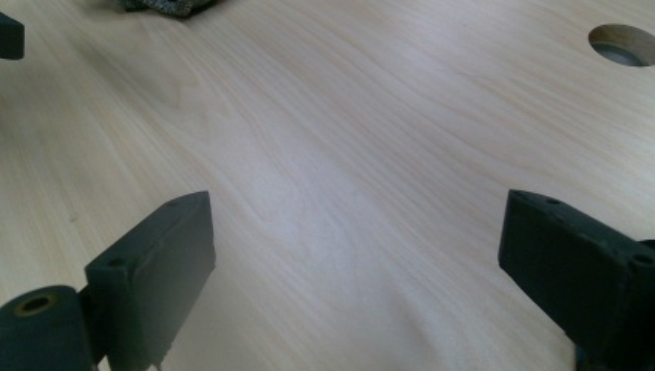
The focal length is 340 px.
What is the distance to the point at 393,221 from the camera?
7.18 inches

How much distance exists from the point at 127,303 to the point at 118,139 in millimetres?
198

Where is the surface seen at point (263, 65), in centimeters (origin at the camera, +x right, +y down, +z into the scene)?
(-4.8, -9.0, 25.3)

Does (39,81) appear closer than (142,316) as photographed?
No

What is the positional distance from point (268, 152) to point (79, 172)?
11.9cm

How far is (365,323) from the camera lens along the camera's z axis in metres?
0.16

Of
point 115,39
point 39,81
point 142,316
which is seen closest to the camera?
point 142,316

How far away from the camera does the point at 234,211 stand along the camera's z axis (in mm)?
190

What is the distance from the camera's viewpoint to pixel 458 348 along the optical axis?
0.15 metres

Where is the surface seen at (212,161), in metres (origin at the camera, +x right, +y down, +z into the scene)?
(-0.071, -0.015, 0.209)

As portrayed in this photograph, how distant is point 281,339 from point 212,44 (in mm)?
230

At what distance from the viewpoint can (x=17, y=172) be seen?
0.695 ft

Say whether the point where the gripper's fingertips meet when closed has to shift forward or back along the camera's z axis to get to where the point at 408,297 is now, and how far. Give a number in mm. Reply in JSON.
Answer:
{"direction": "forward", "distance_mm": 49}

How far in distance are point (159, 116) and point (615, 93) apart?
1.012 ft

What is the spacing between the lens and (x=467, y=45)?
0.25m

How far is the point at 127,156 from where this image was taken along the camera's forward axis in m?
0.21

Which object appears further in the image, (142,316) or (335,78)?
(335,78)

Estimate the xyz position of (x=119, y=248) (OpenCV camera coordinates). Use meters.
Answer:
(-0.040, 0.012, 0.065)

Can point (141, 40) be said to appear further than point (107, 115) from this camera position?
Yes

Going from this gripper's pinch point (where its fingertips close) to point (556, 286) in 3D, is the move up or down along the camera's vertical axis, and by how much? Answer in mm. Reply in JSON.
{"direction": "down", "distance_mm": 17}

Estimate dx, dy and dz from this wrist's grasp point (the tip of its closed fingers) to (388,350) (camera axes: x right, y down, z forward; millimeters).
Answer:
(19, 67, 38)

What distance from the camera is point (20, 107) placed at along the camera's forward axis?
0.797 ft

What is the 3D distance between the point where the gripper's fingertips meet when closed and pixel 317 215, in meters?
0.08

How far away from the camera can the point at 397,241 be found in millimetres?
176

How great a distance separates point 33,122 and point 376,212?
0.25m

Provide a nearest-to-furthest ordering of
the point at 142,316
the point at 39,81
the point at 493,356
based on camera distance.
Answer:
1. the point at 142,316
2. the point at 493,356
3. the point at 39,81

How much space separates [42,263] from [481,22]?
1.110ft
